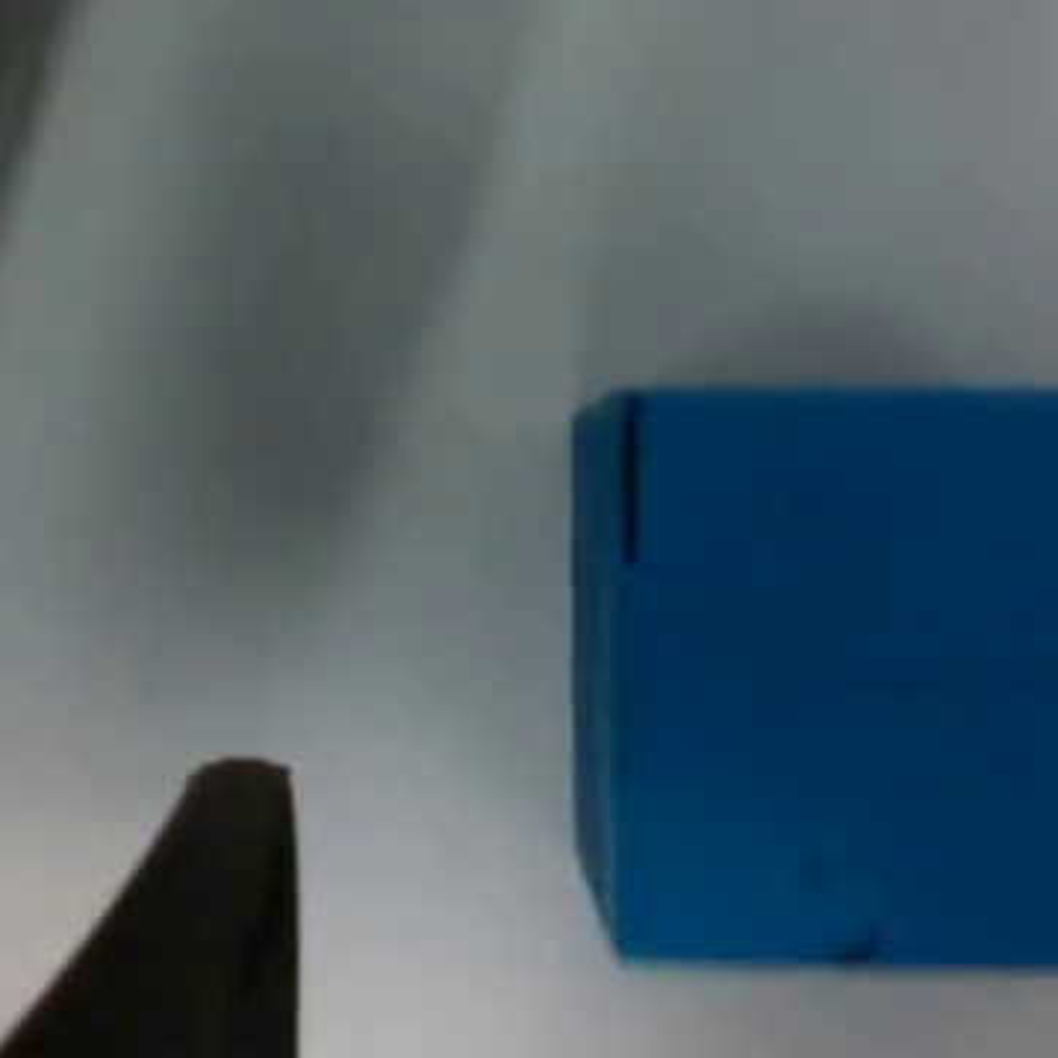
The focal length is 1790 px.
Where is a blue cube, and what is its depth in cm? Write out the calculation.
Pixel: (882, 720)
Endpoints: (884, 390), (884, 965)
Span in pixels = 965 - 390 = 575 px
True span: about 4.9 cm
Depth = focal length * true span / span in pixels = 1790 * 4.9 / 575 = 15.3 cm
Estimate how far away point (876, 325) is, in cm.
20.6
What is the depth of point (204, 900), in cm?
9.5
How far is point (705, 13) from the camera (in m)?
0.21
